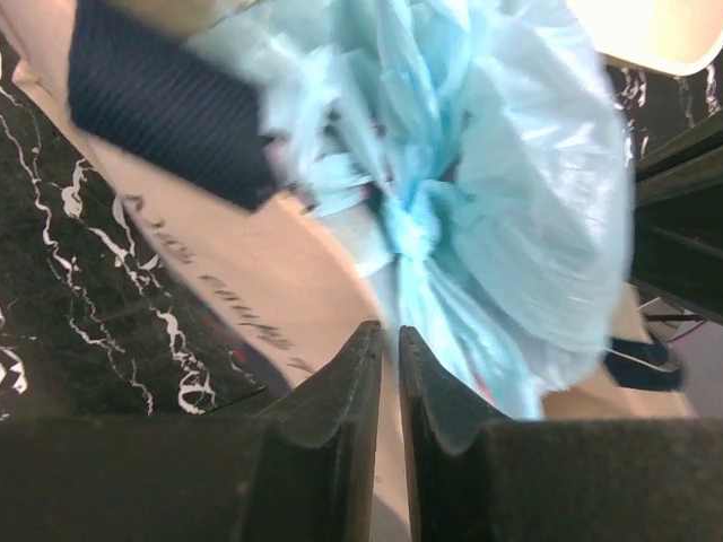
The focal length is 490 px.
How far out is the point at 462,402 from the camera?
0.281 feet

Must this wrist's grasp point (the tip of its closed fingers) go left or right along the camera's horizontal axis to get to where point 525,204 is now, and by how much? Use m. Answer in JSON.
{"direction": "right", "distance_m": 0.044}

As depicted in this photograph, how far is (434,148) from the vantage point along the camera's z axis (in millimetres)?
158

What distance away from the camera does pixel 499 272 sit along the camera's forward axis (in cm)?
16.6

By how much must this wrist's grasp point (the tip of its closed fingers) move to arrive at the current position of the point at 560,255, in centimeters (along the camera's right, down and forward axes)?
(5.7, -2.4, 0.6)

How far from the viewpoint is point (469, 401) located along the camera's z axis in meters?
0.09

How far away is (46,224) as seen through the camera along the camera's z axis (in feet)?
1.13

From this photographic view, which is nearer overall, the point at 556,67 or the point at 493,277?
the point at 556,67

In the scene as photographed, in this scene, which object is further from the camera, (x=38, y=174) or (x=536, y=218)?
(x=38, y=174)

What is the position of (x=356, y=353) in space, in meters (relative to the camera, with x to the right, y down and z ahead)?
(-0.001, 0.019, 0.112)

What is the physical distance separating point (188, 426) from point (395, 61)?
13.5 cm

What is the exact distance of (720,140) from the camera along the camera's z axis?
0.14m

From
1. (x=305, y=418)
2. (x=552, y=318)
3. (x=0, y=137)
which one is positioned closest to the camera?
(x=305, y=418)

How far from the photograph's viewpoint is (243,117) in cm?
14.1

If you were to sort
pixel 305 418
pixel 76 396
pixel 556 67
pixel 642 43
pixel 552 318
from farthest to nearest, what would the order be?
pixel 642 43 → pixel 76 396 → pixel 552 318 → pixel 556 67 → pixel 305 418

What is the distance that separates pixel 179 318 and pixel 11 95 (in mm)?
180

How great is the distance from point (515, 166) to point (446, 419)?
0.315ft

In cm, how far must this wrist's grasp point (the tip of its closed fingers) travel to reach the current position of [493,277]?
4.5

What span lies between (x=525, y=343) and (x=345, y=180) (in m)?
0.09

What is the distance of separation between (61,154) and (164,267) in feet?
0.32

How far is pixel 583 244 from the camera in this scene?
0.15 meters

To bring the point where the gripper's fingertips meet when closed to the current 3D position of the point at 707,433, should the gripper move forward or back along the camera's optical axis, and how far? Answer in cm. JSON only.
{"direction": "back", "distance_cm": 11.7}

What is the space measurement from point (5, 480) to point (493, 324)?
0.513ft

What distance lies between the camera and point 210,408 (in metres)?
0.40

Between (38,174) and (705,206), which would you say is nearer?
(705,206)

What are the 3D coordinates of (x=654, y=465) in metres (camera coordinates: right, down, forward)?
(0.019, 0.013, 0.030)

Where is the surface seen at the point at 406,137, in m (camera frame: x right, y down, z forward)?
(0.015, -0.043, 0.157)
